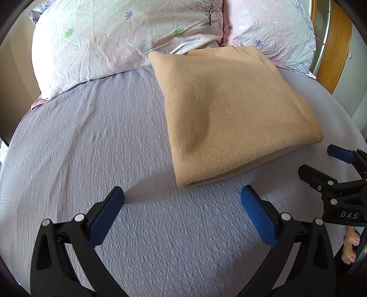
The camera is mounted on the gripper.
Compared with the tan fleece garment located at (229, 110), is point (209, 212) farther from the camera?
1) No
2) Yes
1)
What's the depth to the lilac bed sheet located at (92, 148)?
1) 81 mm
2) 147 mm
2)
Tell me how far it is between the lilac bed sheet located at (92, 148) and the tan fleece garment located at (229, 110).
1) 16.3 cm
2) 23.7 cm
1)
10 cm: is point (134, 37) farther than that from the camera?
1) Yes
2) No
1)
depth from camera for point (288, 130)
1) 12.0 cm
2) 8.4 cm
1)
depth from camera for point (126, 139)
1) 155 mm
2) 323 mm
1)
